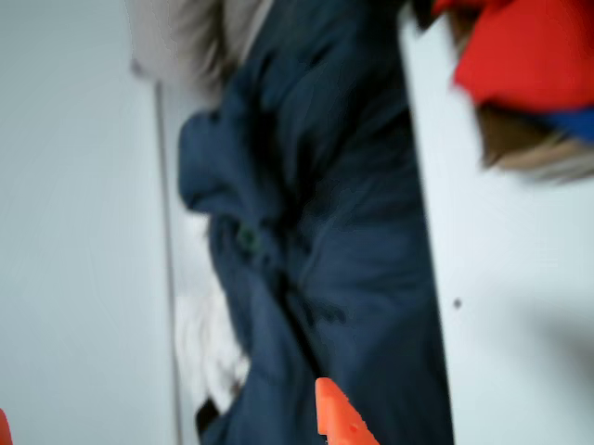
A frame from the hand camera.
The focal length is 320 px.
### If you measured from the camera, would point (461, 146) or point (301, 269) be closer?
point (461, 146)

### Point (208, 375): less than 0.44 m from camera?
no

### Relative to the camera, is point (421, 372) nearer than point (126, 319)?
yes

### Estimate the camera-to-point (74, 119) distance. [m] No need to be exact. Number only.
1.09

